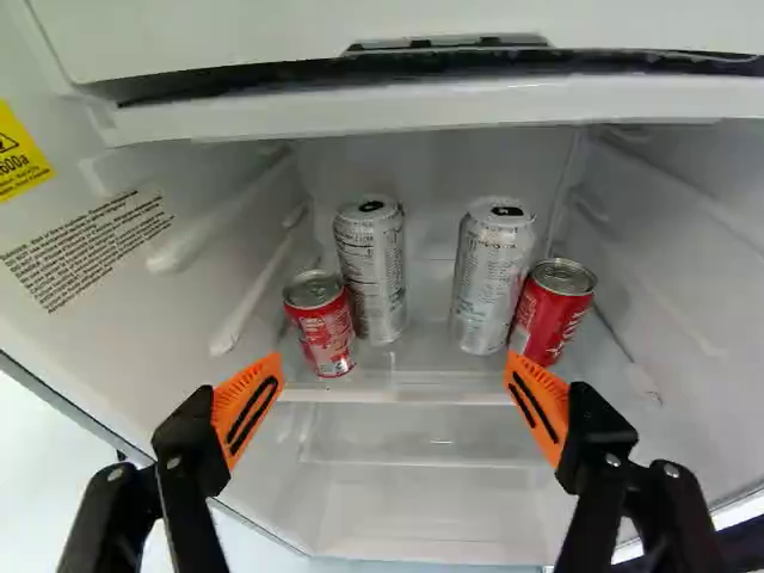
Give your best guess for how wide the short red can seen at (320,326) is. Answer in inches. Round it. Number only.
2
From the image, estimate how long the short red can seen at (320,326) really is. Answer in inches. Round it. Number only.
4
Find the depth of the white ledge seen at (418,100). Answer in inches. Round it. Number only.
5
